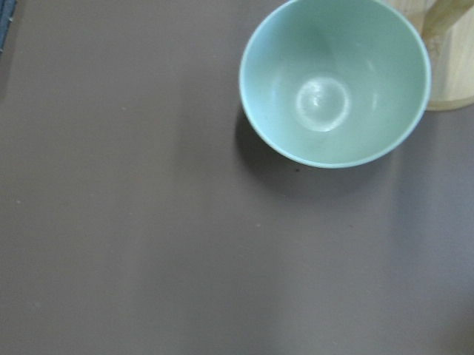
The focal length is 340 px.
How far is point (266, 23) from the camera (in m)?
0.261
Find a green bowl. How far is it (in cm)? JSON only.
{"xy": [335, 79], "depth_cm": 29.7}
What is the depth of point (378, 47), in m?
0.274
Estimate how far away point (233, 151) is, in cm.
30.6
